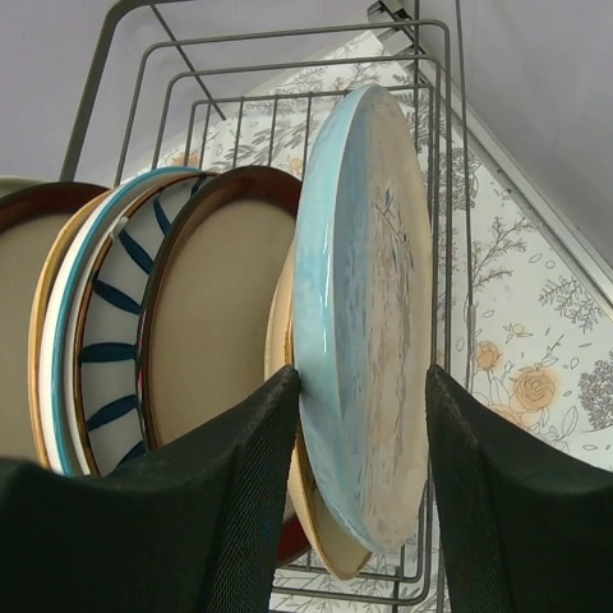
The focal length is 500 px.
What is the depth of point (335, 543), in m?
0.20
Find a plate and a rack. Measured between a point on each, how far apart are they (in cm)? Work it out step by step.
Plate: pixel (341, 369), depth: about 13.4 cm
Rack: pixel (400, 580), depth: about 31.7 cm
Gap in the image plane: about 15.8 cm
Depth gap = 31.7 - 13.4 = 18.3 cm
Total distance = sqrt(gap in the image plane^2 + depth gap^2) = sqrt(15.8^2 + 18.3^2) = 24.2 cm
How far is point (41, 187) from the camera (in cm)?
25.5
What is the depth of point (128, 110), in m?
0.42
